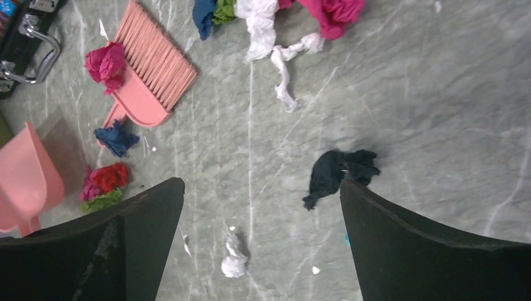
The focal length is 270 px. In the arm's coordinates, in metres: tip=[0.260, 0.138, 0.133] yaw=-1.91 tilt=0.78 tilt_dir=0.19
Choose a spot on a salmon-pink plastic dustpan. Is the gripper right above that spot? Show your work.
Salmon-pink plastic dustpan: pixel (43, 197)
Where the gripper would land: (322, 143)
Error right in the image ≈ -0.357 m
Error up in the image ≈ -0.092 m
Image right, in the arm's axes = (cos(yaw), sin(yaw)) = (cos(-1.91), sin(-1.91)) = (-0.333, -0.943)
Image up, in the arm's axes = (-sin(yaw), cos(yaw)) = (0.943, -0.333)
Move = error right * image right + error up * image up = -0.357 * (-0.333, -0.943) + (-0.092) * (0.943, -0.333) = (0.032, 0.367) m
Target = tip + move = (0.260, 0.138) + (0.032, 0.367) = (0.292, 0.505) m
Distance to move = sqrt(0.032^2 + 0.367^2) = 0.368 m
Lined up (within 0.02 m)? 0.368 >= 0.02, so no
